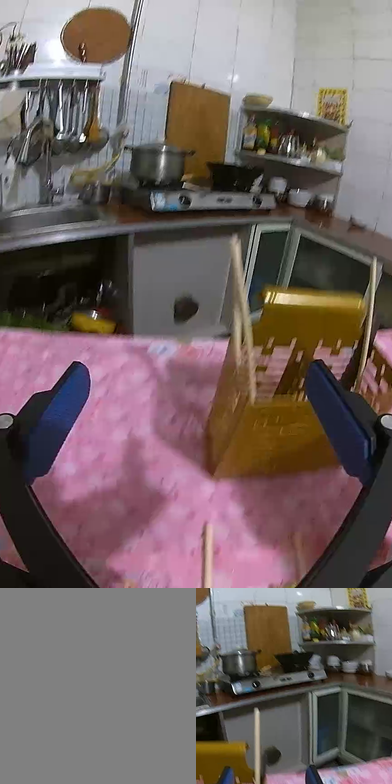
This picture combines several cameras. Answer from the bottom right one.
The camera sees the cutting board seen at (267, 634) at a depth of 1.64 m.
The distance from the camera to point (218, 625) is 1.41 m.
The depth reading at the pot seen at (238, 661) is 1.18 m.
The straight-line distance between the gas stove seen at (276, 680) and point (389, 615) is 1.22 m.
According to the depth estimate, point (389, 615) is 1.50 m from the camera.
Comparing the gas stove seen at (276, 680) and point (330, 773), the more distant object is the gas stove seen at (276, 680).
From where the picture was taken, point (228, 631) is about 1.46 m away.
